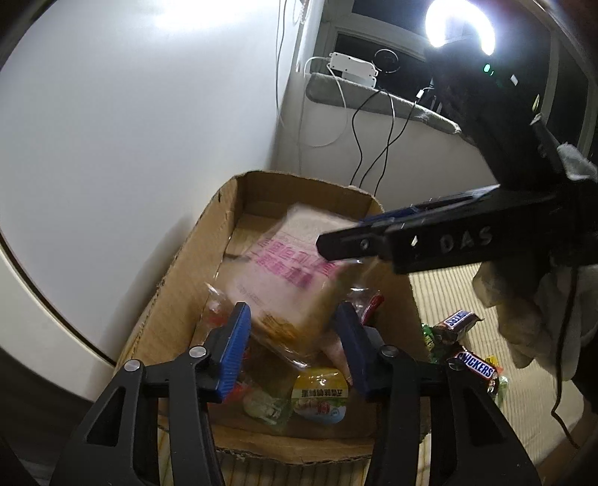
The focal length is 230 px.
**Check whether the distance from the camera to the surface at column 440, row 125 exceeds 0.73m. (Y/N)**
N

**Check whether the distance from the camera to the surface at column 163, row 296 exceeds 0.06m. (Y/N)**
Y

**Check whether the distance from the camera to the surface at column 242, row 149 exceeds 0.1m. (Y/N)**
Y

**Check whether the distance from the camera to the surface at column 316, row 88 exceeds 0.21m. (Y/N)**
Y

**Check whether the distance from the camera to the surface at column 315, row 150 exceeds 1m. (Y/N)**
N

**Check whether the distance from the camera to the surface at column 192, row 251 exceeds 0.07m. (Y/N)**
Y

